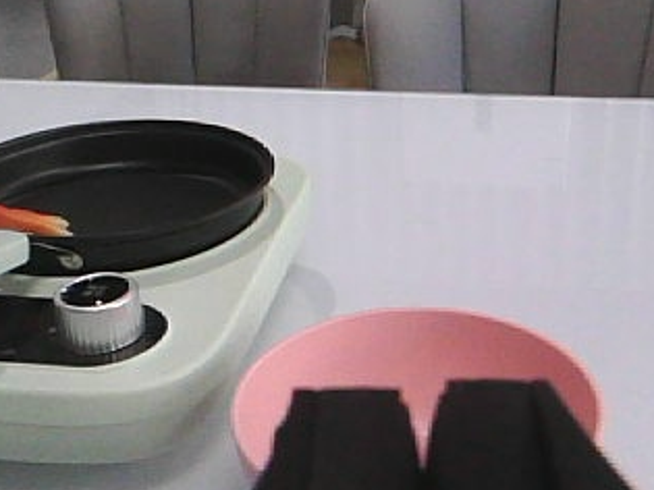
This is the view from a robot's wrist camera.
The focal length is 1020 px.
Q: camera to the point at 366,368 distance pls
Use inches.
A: Depth: 16.7 inches.
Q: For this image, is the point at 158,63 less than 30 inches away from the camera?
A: no
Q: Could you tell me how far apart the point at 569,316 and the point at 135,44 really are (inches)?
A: Close to 55.3 inches.
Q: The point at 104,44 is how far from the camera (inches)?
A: 69.1 inches.
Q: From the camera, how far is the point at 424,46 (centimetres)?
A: Approximately 128.4 centimetres.
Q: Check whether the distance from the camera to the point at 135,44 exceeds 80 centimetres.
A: yes
